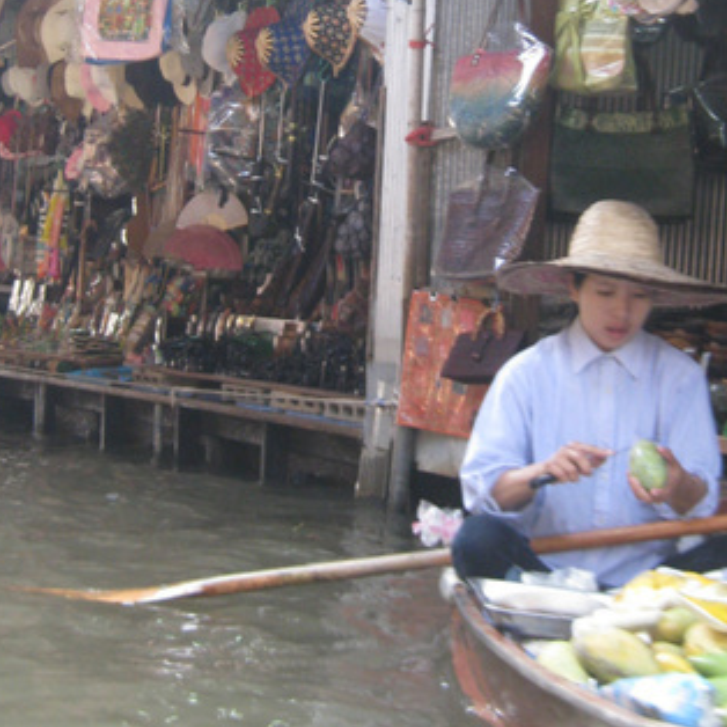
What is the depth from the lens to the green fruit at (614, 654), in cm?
348.6
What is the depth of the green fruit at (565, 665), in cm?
360.1
